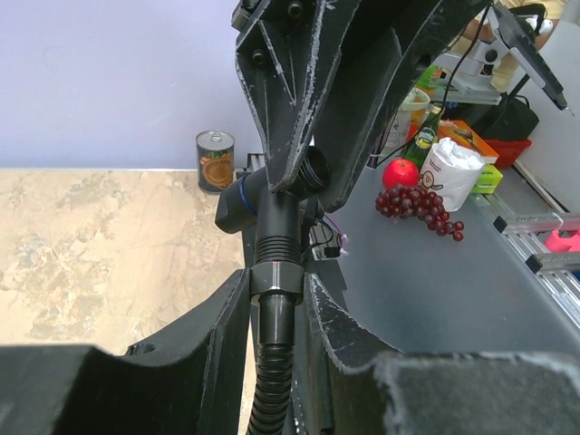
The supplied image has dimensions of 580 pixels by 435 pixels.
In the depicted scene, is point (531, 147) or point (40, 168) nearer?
point (40, 168)

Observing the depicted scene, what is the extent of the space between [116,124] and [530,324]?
0.870 m

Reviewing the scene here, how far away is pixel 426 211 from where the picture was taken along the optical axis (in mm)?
712

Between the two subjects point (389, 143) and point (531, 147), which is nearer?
point (389, 143)

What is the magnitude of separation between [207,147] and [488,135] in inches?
95.90

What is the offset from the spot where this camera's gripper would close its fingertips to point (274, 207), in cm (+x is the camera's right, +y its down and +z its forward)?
(-0.1, -3.0, 0.7)

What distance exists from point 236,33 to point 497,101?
109.8 centimetres

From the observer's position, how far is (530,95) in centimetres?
256.3

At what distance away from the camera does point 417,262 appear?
0.656 meters

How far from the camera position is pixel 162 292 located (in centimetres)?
54.3

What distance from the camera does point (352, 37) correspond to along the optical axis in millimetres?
170

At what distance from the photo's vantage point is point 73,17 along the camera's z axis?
0.602m

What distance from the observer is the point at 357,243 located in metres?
0.672

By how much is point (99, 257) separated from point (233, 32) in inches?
18.46

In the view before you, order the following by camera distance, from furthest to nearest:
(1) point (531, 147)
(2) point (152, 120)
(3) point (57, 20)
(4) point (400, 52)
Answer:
(1) point (531, 147) > (2) point (152, 120) > (3) point (57, 20) > (4) point (400, 52)

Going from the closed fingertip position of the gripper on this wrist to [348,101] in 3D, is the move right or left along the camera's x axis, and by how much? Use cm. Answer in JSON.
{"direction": "right", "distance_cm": 3.4}

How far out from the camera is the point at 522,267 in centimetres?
68.7

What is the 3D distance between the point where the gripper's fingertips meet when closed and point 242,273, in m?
0.017

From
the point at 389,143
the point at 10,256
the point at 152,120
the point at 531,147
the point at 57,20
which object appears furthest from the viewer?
the point at 531,147

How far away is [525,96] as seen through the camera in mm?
2623

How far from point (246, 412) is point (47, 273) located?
0.372 metres

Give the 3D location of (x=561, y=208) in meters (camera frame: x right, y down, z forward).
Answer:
(1.776, -0.077, 2.336)

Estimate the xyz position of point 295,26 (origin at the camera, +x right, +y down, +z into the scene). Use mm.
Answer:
(0, -89, 162)

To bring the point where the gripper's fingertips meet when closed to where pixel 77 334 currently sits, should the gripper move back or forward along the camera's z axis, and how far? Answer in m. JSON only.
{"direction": "forward", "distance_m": 0.326}

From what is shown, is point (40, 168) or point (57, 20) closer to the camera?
point (57, 20)

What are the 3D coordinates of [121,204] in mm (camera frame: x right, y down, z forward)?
(-334, -31, 676)

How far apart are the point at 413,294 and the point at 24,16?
80.7 cm
